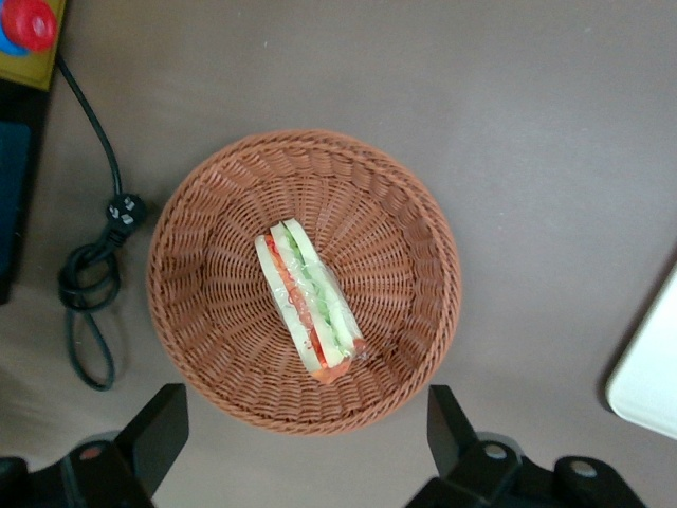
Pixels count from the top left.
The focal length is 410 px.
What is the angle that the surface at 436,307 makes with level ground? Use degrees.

68°

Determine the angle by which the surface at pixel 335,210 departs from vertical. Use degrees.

82°

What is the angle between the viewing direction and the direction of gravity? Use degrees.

11°

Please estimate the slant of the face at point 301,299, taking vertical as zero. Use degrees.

49°

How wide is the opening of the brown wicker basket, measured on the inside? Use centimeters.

27.3 cm

